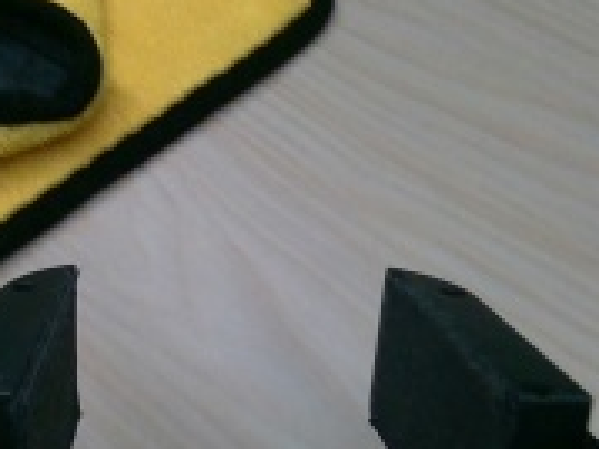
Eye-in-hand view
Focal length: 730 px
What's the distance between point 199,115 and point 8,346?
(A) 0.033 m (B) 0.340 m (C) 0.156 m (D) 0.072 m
C
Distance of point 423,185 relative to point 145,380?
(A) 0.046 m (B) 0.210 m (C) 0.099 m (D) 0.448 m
C
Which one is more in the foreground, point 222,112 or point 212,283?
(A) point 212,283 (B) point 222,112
A
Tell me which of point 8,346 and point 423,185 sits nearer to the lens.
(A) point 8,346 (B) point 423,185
A
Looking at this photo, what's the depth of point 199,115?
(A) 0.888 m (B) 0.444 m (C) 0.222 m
C
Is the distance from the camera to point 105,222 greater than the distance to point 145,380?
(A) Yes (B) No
A
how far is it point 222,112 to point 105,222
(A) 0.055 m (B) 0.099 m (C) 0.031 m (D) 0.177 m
A
